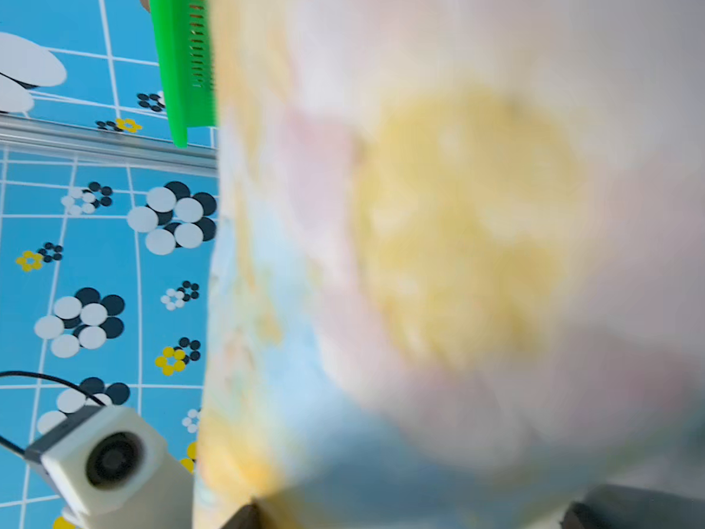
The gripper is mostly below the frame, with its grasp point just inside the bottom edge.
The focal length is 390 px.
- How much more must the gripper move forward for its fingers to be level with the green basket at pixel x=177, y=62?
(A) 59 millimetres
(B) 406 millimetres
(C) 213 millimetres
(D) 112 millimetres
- C
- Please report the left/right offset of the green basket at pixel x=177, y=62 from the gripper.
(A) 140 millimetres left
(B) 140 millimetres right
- A
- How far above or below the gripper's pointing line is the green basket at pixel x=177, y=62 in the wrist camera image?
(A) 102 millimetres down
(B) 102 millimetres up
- B
